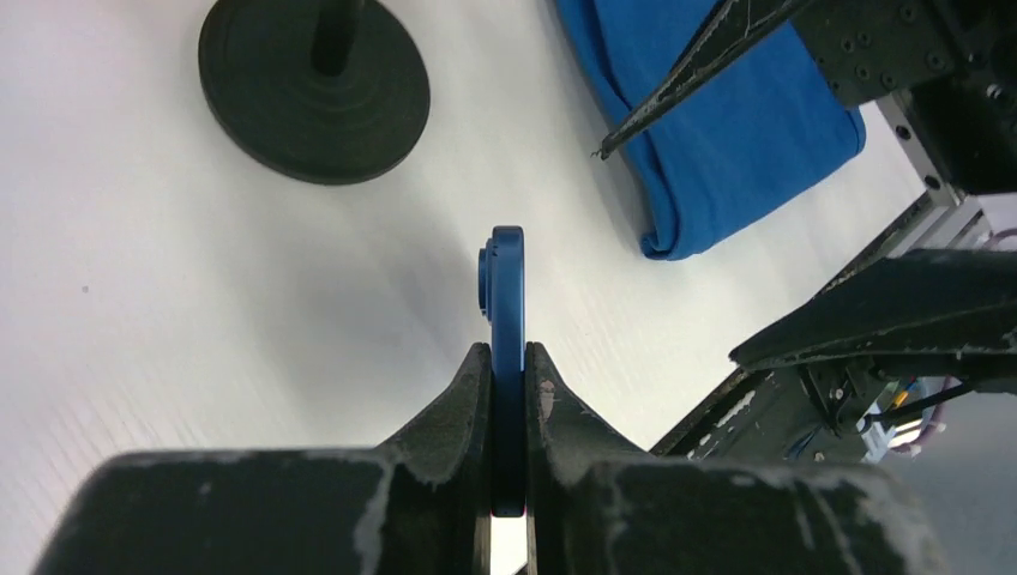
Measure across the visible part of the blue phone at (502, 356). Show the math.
True size ~ 6.6 cm
Edges: (501, 226), (505, 516)
Size in pixels = sqrt((505 - 501)**2 + (516 - 226)**2) = 290 px
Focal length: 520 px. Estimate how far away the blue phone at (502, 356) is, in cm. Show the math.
Depth = focal length * true size / size in pixels = 520 * 6.6 / 290 = 11.8 cm
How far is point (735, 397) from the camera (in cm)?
37.5
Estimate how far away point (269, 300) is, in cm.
24.5
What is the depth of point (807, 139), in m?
0.439
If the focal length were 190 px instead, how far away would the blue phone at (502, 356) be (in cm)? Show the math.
Depth = focal length * true size / size in pixels = 190 * 6.6 / 290 = 4.3 cm
